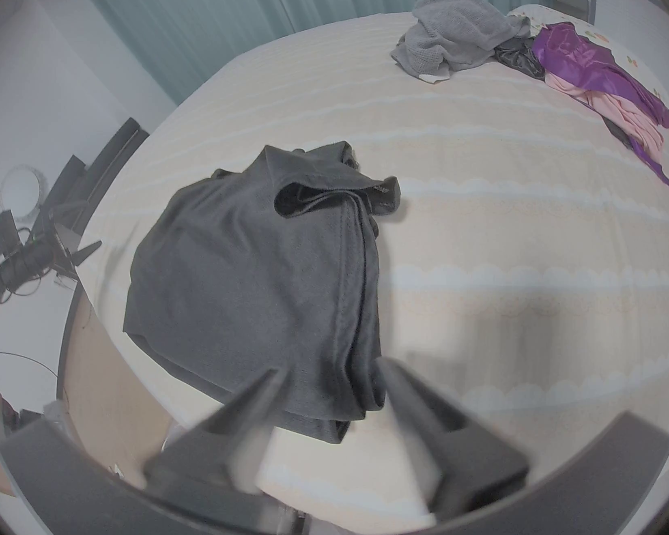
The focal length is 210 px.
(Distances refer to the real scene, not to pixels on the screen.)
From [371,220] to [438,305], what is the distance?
3.30 inches

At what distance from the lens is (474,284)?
0.123 meters

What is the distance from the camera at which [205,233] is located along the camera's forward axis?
0.662 feet

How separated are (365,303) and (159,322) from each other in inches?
8.60

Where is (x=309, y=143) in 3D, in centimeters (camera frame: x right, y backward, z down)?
(-2.9, -22.2, -14.5)

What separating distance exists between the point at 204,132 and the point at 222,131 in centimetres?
8.3

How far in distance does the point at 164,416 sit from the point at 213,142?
0.418m

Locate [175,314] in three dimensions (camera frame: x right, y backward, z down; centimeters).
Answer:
(-16.7, -18.6, 5.2)

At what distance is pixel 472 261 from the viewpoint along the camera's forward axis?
12.8 cm

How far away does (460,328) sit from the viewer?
0.116 meters

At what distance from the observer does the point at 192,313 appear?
0.184 metres

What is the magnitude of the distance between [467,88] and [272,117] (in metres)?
0.291

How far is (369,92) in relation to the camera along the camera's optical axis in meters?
0.235

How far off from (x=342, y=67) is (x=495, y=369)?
488 millimetres

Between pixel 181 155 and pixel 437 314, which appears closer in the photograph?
pixel 437 314

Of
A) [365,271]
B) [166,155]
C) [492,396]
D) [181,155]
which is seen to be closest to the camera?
[492,396]

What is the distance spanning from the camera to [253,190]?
0.651 ft

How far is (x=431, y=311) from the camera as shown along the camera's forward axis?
12.6 centimetres

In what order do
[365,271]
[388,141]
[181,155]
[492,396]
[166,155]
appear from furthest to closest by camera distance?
[166,155]
[181,155]
[388,141]
[365,271]
[492,396]

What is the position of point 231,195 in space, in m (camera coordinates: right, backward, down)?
(-0.113, -0.208, -0.078)

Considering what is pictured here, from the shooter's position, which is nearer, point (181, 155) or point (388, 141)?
point (388, 141)

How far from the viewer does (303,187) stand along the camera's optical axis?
0.169 m
